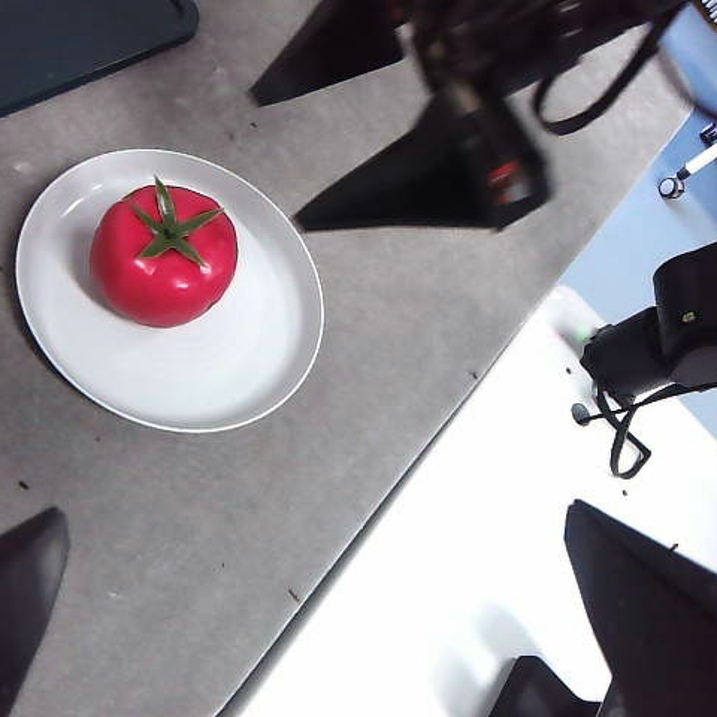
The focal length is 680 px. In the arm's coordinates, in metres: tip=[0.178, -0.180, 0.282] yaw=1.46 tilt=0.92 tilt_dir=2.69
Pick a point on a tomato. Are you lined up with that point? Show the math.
Tomato: at (163, 257)
Where the gripper would land if lowered straight down: (110, 649)
Error right in the picture: about -0.007 m (measured in the arm's xy plane; from this camera angle, the point appears right of the landing spot)
Error up in the picture: about 0.189 m
Picture right, in the arm's axes = (cos(yaw), sin(yaw)) = (cos(1.46), sin(1.46)) = (0.111, 0.994)
Picture up, in the arm's axes = (-sin(yaw), cos(yaw)) = (-0.994, 0.111)
Move = error right * picture right + error up * picture up = -0.007 * (0.111, 0.994) + 0.189 * (-0.994, 0.111) = (-0.189, 0.014) m
Goal = tip + move = (0.178, -0.180) + (-0.189, 0.014) = (-0.011, -0.166) m
Distance to move = sqrt((-0.189)^2 + 0.014^2) = 0.190 m
Lined up (within 0.02 m)? 0.190 >= 0.02, so no
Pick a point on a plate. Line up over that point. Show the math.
Plate: at (209, 374)
Where the gripper would land if lowered straight down: (110, 649)
Error right in the picture: about 0.037 m
Error up in the picture: about 0.155 m
Picture right, in the arm's axes = (cos(yaw), sin(yaw)) = (cos(1.46), sin(1.46)) = (0.111, 0.994)
Picture up, in the arm's axes = (-sin(yaw), cos(yaw)) = (-0.994, 0.111)
Move = error right * picture right + error up * picture up = 0.037 * (0.111, 0.994) + 0.155 * (-0.994, 0.111) = (-0.150, 0.054) m
Goal = tip + move = (0.178, -0.180) + (-0.150, 0.054) = (0.028, -0.126) m
Distance to move = sqrt((-0.150)^2 + 0.054^2) = 0.159 m
Lined up already (within 0.02 m)? 0.159 >= 0.02, so no
